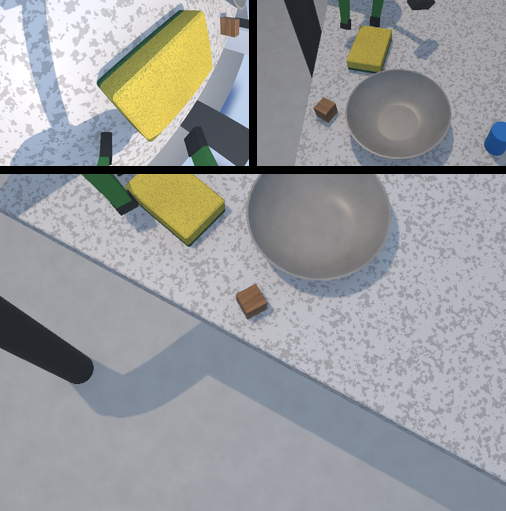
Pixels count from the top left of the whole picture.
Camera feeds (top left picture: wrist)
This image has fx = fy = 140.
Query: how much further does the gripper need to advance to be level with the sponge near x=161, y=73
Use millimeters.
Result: Approximately 15 millimeters.
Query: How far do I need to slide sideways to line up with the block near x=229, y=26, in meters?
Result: Approximately 0.150 meters right.
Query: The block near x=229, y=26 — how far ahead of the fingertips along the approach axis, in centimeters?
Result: 11.7 centimeters or so.
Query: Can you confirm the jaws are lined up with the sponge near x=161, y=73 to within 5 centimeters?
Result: no
